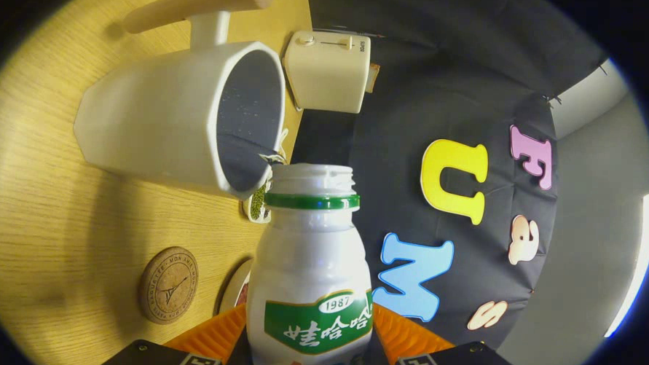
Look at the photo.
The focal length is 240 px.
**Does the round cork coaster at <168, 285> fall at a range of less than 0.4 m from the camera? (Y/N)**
Y

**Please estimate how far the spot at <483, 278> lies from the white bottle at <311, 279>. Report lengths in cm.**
It comes to 100.0 cm.

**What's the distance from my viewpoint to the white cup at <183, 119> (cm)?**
It's about 7.8 cm away.

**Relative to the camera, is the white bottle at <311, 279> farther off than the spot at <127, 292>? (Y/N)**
N

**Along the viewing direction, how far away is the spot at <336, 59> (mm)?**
441 mm or so.

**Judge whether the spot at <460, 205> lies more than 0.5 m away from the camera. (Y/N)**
Y

